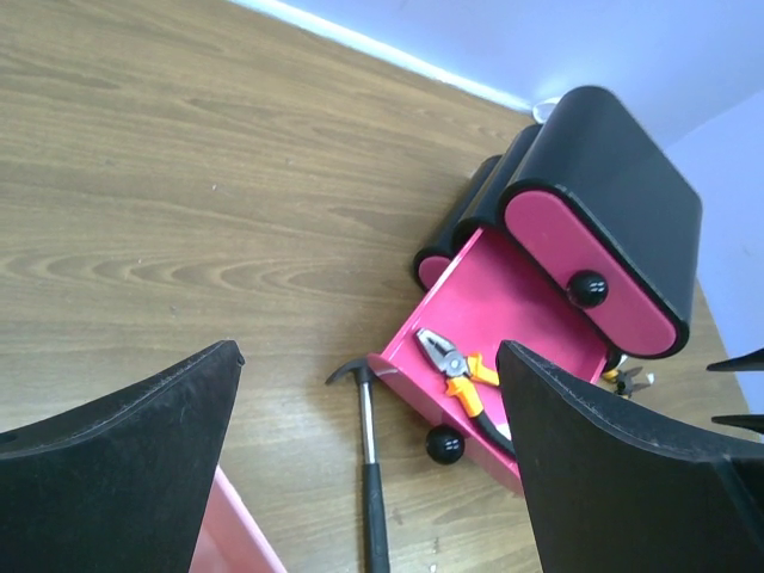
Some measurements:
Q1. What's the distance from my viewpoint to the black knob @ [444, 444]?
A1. Approx. 35.1 centimeters

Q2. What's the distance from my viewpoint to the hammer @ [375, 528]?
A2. Approx. 35.2 centimeters

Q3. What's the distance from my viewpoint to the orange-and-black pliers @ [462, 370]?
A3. Approx. 38.3 centimeters

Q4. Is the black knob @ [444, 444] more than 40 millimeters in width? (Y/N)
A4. N

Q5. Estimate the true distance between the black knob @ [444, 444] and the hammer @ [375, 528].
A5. Approx. 8.2 centimeters

